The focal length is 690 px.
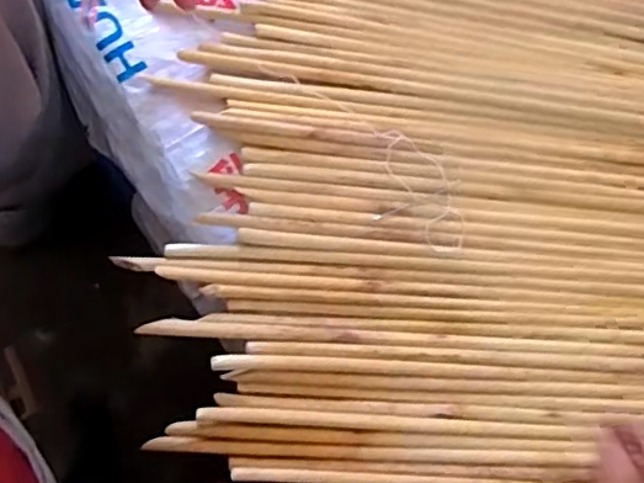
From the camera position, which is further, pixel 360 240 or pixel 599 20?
pixel 599 20

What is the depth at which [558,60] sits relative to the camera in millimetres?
534

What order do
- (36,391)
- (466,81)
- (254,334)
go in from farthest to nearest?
(36,391), (466,81), (254,334)

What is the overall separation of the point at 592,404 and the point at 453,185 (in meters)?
0.178

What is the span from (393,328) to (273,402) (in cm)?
9.5

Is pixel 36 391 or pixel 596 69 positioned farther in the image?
pixel 36 391

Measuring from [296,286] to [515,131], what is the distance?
0.665 ft

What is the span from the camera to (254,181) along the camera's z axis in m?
0.489

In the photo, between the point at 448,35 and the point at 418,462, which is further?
the point at 448,35

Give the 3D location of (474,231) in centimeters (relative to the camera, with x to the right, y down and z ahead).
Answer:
(10.9, -0.9, 50.6)

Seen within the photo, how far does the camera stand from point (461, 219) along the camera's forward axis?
0.506 metres

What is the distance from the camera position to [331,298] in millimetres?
484

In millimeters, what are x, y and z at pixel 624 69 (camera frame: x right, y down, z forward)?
(232, -134, 540)

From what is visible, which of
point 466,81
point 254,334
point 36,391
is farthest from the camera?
point 36,391

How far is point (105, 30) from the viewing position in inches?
19.43

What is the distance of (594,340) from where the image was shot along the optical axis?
0.507 meters

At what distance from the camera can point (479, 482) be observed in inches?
18.70

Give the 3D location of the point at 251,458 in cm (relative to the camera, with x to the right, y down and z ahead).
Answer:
(-4.7, 14.0, 46.2)

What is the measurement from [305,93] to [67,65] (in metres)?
0.185

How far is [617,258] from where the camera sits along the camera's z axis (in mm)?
520

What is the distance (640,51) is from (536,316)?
22.6cm

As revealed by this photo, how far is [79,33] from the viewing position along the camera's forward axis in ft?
1.617

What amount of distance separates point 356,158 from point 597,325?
20.8 cm
